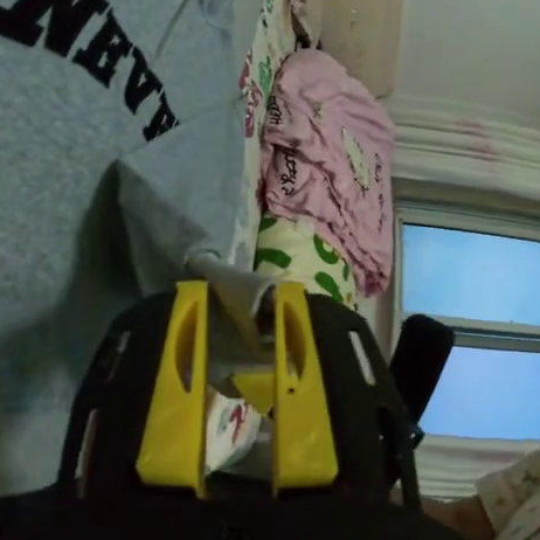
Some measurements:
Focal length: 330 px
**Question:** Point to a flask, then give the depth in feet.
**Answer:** I don't see a flask.

